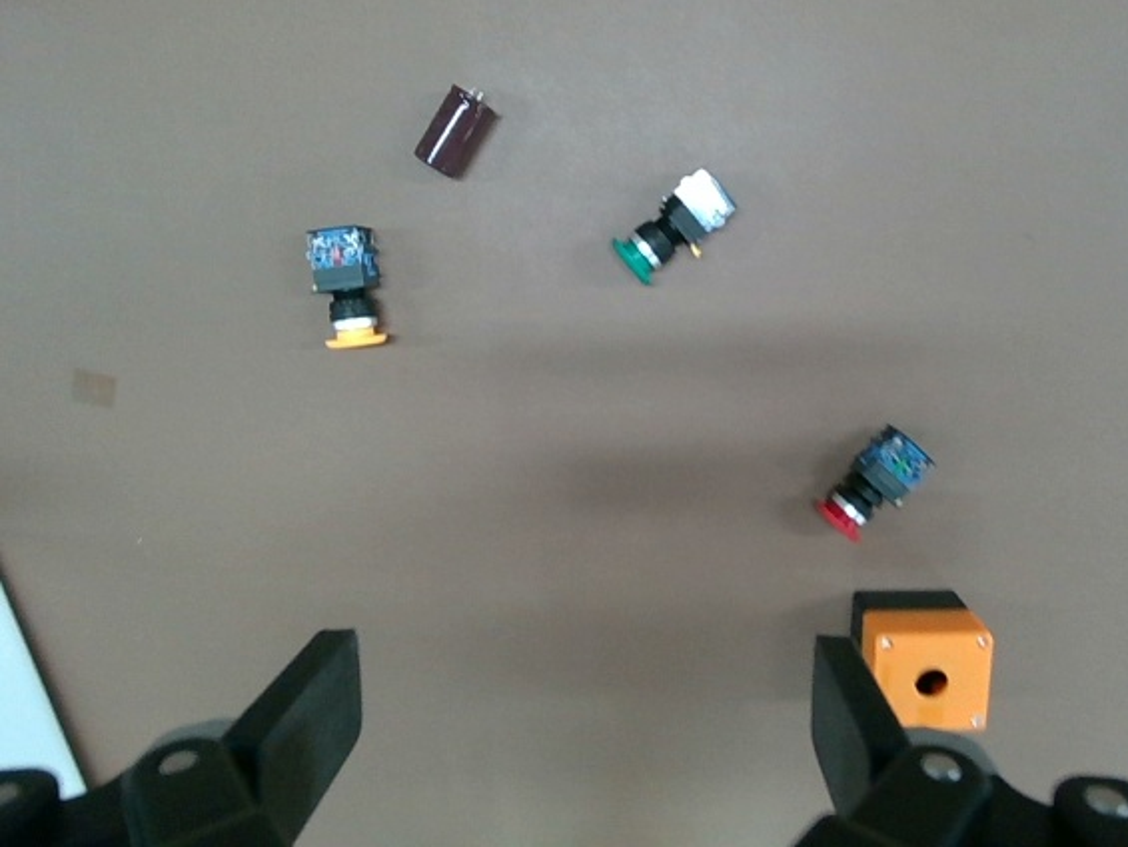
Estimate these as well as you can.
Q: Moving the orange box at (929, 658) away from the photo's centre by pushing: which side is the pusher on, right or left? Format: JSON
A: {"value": "left"}
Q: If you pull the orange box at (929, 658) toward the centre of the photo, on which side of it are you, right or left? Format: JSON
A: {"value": "left"}
